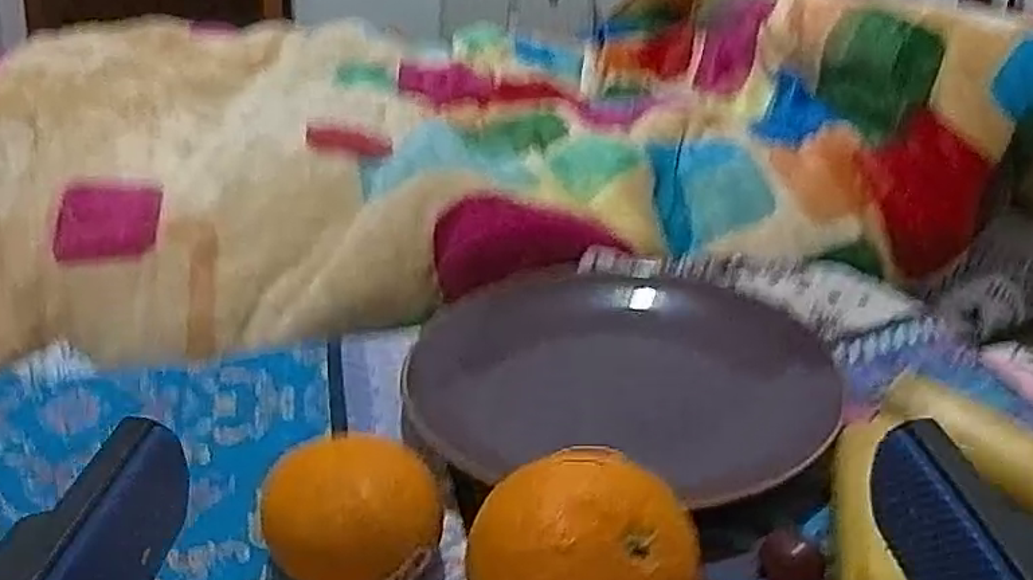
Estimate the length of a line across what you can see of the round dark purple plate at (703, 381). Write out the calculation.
Real size: about 19.2 cm
Edge pixels: (408, 361), (841, 411)
Apparent size = sqrt((841 - 408)^2 + (411 - 361)^2) = 436 px
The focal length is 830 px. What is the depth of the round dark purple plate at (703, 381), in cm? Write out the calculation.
Distance from the camera = focal length * real size / apparent size = 830 * 19.2 / 436 = 36.6 cm
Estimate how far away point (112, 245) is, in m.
0.57
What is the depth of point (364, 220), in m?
0.59
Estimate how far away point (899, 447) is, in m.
0.10
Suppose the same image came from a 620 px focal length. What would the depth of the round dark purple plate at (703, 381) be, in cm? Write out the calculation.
Distance from the camera = focal length * real size / apparent size = 620 * 19.2 / 436 = 27.3 cm
